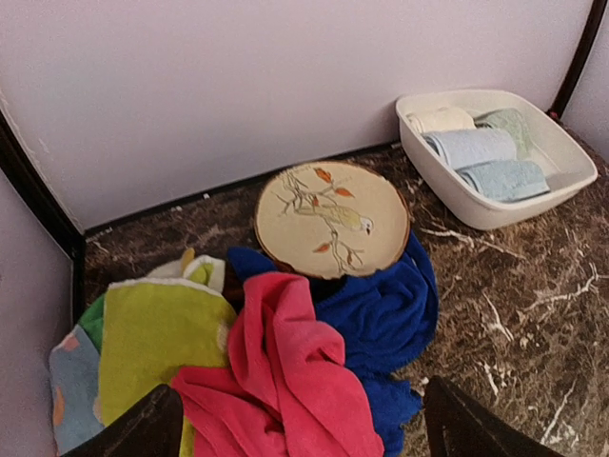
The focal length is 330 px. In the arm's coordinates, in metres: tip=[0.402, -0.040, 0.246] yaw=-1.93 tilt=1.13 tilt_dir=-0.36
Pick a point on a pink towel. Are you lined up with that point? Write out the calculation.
Pink towel: pixel (286, 399)
Where the gripper would land if lowered vertically: (304, 437)
Gap right in the image ≈ -0.012 m
Gap up in the image ≈ 0.029 m
Image right, in the arm's axes = (cos(yaw), sin(yaw)) = (cos(-1.93), sin(-1.93)) = (-0.352, -0.936)
Image up, in the arm's axes = (-sin(yaw), cos(yaw)) = (0.936, -0.352)
Move = gap right × image right + gap up × image up = -0.012 × (-0.352, -0.936) + 0.029 × (0.936, -0.352) = (0.031, 0.001) m
Goal = tip + move = (0.402, -0.040) + (0.031, 0.001) = (0.433, -0.039) m
Distance to move = √(0.031² + 0.001²) = 0.031 m
Lined up (within 0.02 m)? 0.031 ≥ 0.02, so no
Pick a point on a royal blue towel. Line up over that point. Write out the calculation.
Royal blue towel: pixel (383, 313)
Where the gripper would land if lowered vertically: (304, 437)
Gap right in the image ≈ 0.087 m
Gap up in the image ≈ 0.131 m
Image right, in the arm's axes = (cos(yaw), sin(yaw)) = (cos(-1.93), sin(-1.93)) = (-0.352, -0.936)
Image up, in the arm's axes = (-sin(yaw), cos(yaw)) = (0.936, -0.352)
Move = gap right × image right + gap up × image up = 0.087 × (-0.352, -0.936) + 0.131 × (0.936, -0.352) = (0.092, -0.128) m
Goal = tip + move = (0.402, -0.040) + (0.092, -0.128) = (0.494, -0.168) m
Distance to move = √(0.092² + (-0.128)²) = 0.158 m
Lined up to begin with (within 0.02 m)? 0.158 ≥ 0.02, so no
